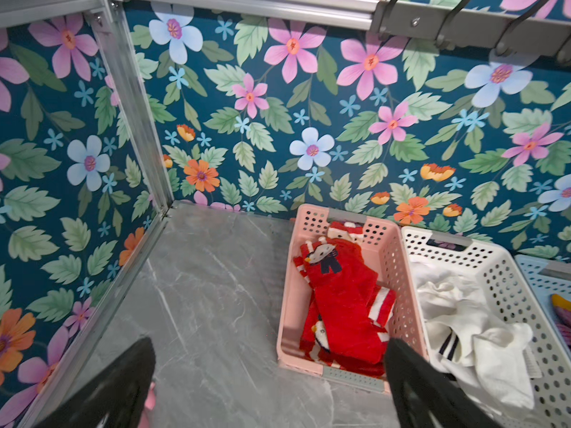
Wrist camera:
Compute the lateral displacement of the red socks at (344, 300) from the center of the fingertips. Report lengths in inches.
Answer: right 4.6 inches
which way to nudge the arm for the pink basket at (286, 296), left or right
Answer: right
How far is the red socks at (344, 300) in front of your fingers, counting only the direction they point? Report lengths in inches.
Answer: 9.4 inches
How far ahead of the fingertips, along the gripper's axis, is the pink basket at (286, 296)? Report lengths in inches.
Answer: 9.1 inches
